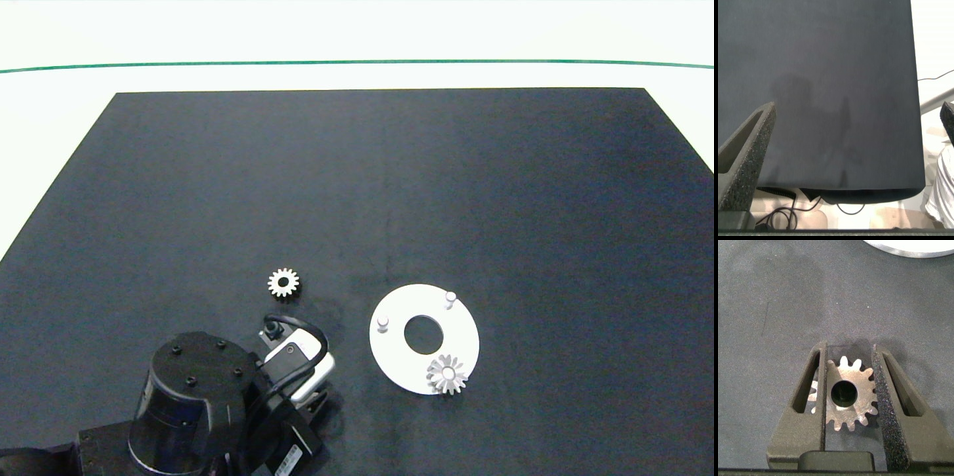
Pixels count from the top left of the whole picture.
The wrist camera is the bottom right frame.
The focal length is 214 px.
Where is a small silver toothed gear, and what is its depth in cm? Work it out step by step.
Location: (850, 394)
Opposite edges: (852, 364), (852, 431)
Size in pixels = 431 − 364 = 67 px
Actual size ≈ 3.6 cm
Distance from the camera = focal length × actual size ÷ size in pixels = 214 × 3.6 ÷ 67 = 11.5 cm
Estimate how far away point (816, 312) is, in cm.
14.2
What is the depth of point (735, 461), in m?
0.147
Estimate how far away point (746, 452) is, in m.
0.147
